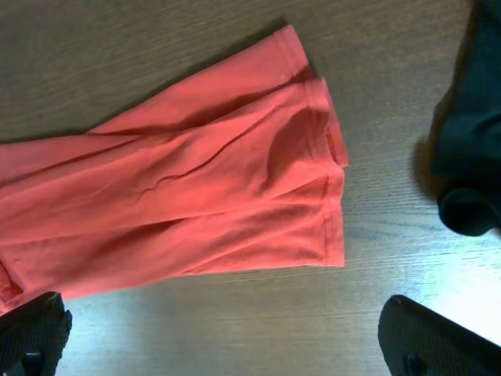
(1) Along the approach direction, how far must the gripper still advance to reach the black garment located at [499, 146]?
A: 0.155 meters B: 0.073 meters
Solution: A
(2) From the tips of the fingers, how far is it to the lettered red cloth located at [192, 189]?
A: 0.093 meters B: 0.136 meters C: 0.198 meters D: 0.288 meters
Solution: C
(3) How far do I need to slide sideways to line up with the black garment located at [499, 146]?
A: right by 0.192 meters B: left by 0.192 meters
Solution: A
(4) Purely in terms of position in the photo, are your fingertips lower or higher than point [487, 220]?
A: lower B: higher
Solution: A
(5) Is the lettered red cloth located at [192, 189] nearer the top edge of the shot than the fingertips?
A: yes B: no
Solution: A
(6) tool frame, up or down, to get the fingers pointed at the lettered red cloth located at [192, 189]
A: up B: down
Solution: B
